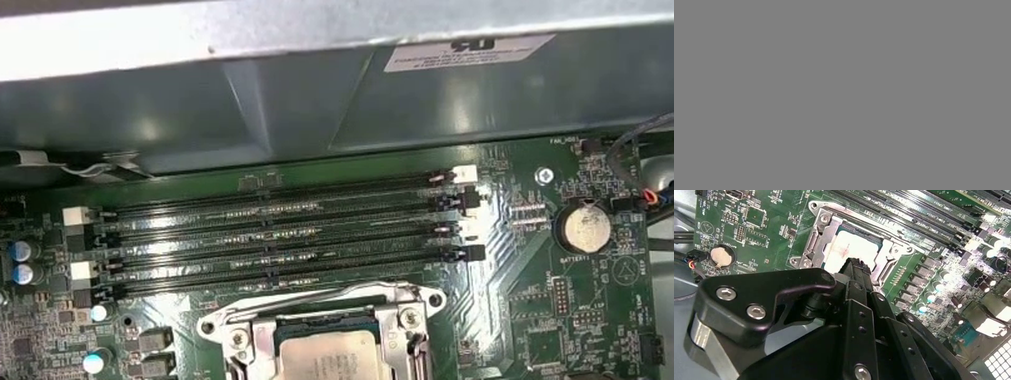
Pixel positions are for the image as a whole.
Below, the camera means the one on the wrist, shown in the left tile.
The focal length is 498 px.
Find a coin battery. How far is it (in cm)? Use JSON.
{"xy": [582, 227], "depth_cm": 20.4}
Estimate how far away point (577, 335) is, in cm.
21.0
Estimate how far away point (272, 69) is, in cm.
9.2
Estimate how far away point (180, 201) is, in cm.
19.9
